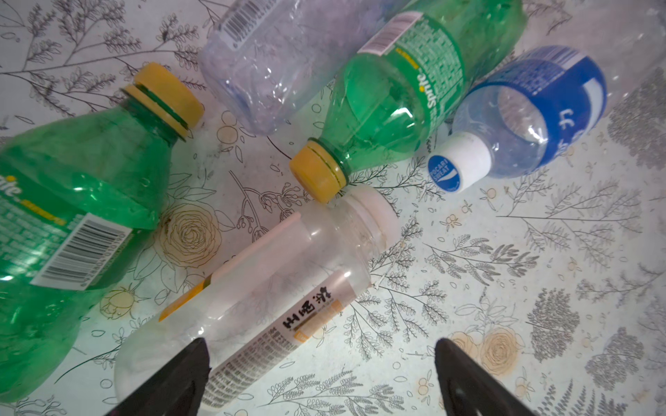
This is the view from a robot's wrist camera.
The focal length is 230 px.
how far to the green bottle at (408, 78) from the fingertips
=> ~12.0 centimeters
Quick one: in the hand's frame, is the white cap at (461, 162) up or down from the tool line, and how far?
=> up 5.5 centimeters
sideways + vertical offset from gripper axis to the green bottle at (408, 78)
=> right 4.1 centimeters, up 9.4 centimeters
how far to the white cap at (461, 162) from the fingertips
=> ~12.1 centimeters
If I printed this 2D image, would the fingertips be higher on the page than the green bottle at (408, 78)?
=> no
